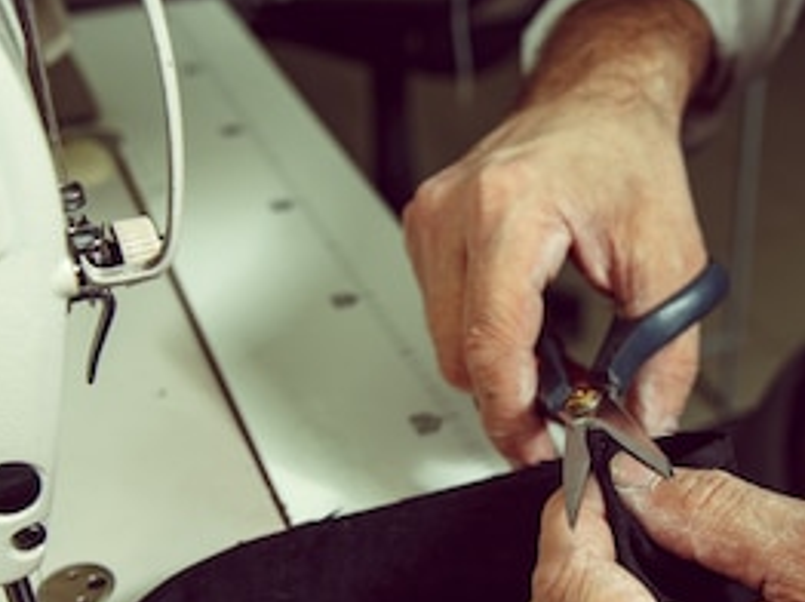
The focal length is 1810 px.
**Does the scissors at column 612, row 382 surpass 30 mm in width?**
yes

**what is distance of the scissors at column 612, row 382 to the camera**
about 60.7 cm

